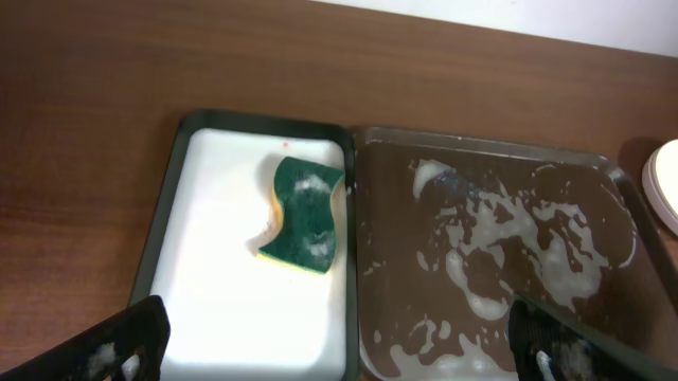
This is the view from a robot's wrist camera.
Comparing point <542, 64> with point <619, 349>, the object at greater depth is point <542, 64>.
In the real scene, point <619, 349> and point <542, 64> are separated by 67.3 cm, point to point.
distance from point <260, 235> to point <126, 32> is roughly 34.8 cm
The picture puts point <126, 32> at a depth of 45.7 cm.
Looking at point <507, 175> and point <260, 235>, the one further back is point <507, 175>.
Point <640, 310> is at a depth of 39.4 cm.
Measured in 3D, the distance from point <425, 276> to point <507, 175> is 19.7 cm.
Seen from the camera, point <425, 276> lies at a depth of 36.5 cm.
